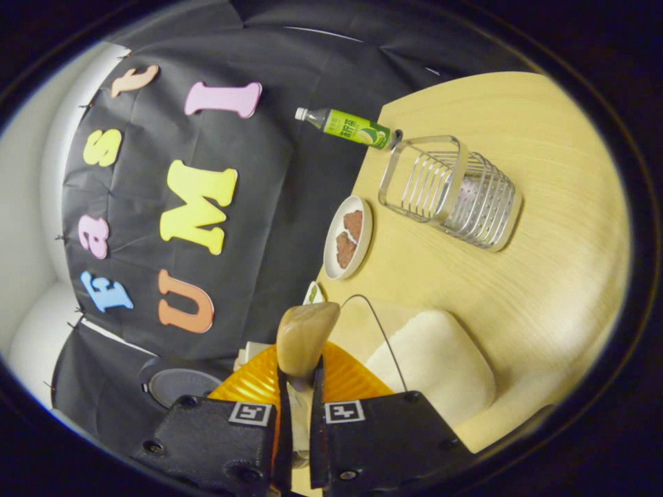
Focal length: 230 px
> Quick one: depth of the point at x=248, y=206?
(1) 50 inches (2) 28 inches
(2)
> Measure the point at x=248, y=183 to the point at x=309, y=154, straight line.
(1) 9 inches (2) 19 inches
(1)
> How much distance separates the camera from the point at x=206, y=151?
(1) 37 inches (2) 10 inches (3) 15 inches (4) 24 inches
(4)
> distance from camera to the point at x=248, y=183?
(1) 12 inches (2) 18 inches (3) 39 inches (4) 27 inches
(4)
> Tell me if the point at x=309, y=154 is nearer to the camera than 20 inches.
(1) No (2) Yes
(1)
